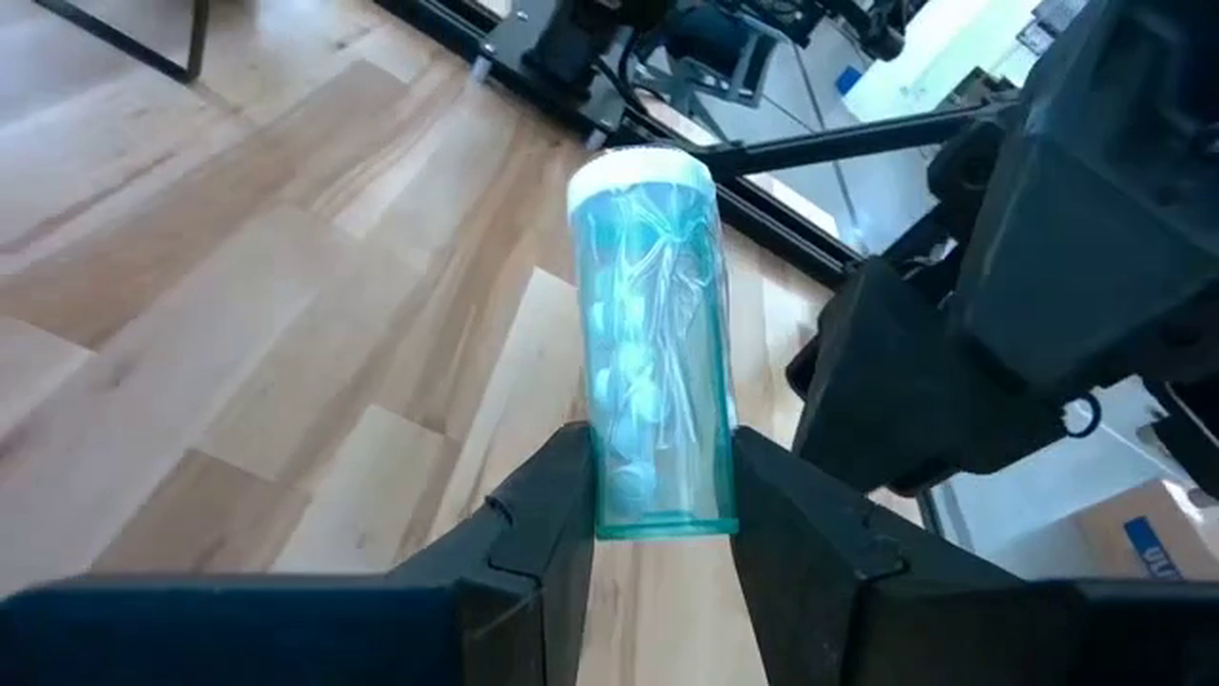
### Length of the light blue translucent pill bottle (longest side)? Tell me briefly.
It's about 6.7 cm long.

### Looking at the picture, what's the actual width of the light blue translucent pill bottle? Tell me briefly.
2.4 cm

### Looking at this photo, what's the depth of the light blue translucent pill bottle? Tell me briefly.
10.9 cm.

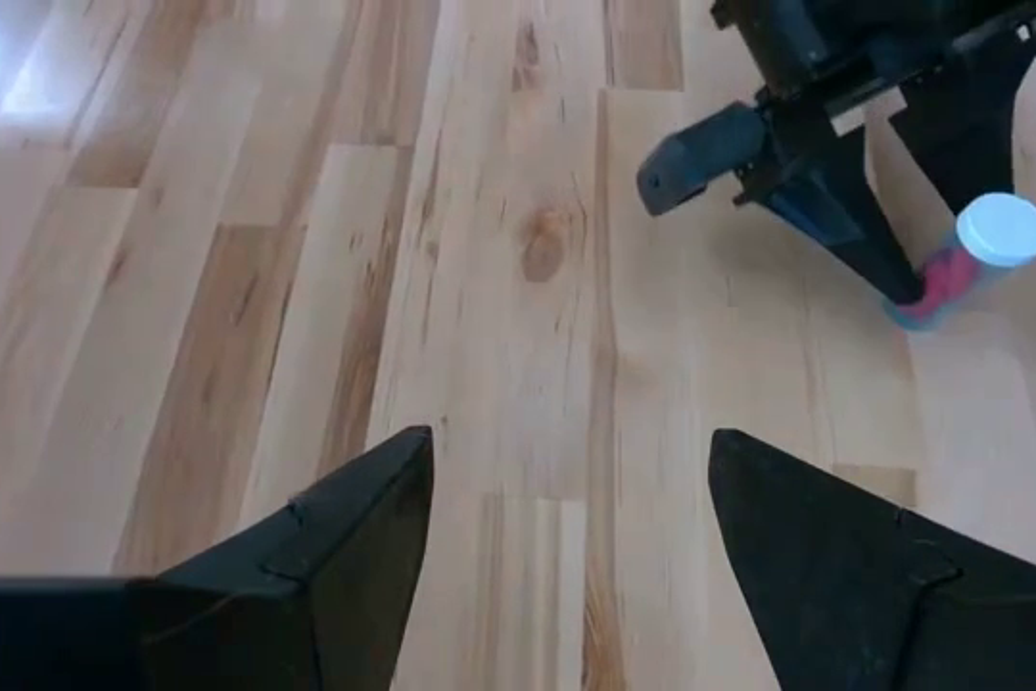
### Looking at the picture, what's the actual width of the white cap? Tell me briefly.
2.6 cm

### Looking at this photo, what's the depth of the white cap? Tell me briefly.
20.7 cm.

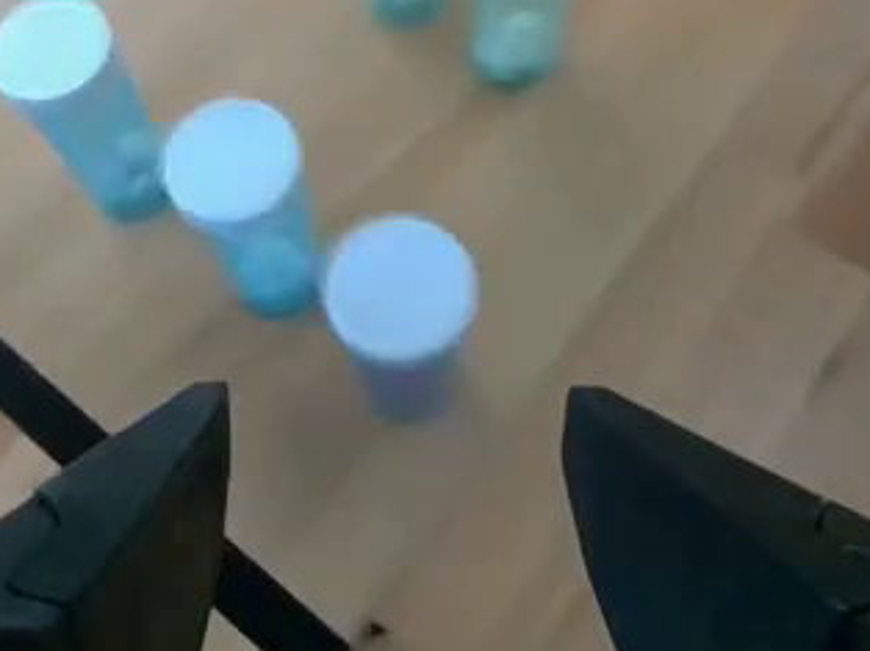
### Looking at this photo, what's the depth of the light blue translucent pill bottle at (x=59, y=76)? Tell me briefly.
18.1 cm.

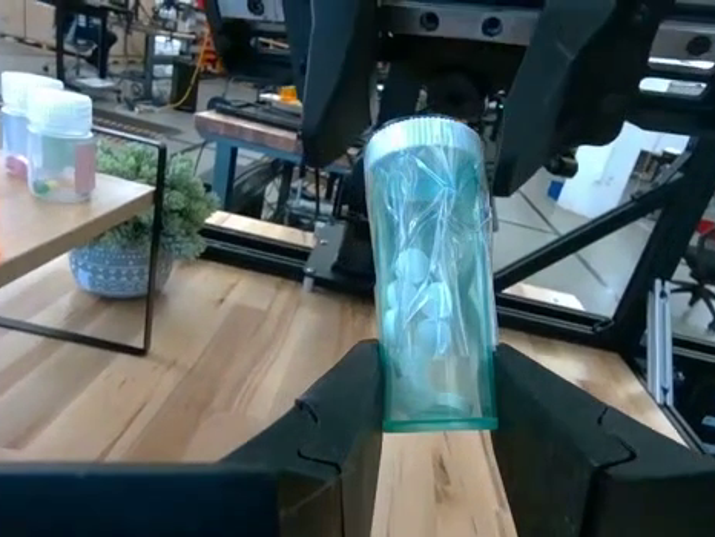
### Looking at this photo, what's the depth of the light blue bottle at (x=422, y=160)? Tell me briefly.
11.0 cm.

